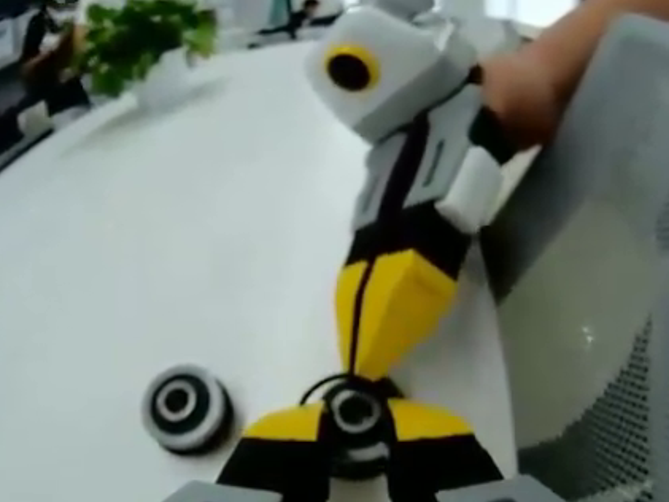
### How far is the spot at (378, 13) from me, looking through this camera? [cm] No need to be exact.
13 cm

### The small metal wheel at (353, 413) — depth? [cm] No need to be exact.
13 cm

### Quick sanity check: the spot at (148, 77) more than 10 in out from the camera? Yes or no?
yes

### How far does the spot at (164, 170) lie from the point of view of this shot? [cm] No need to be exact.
37 cm

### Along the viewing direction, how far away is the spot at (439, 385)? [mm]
148 mm

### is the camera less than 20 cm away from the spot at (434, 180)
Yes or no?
yes

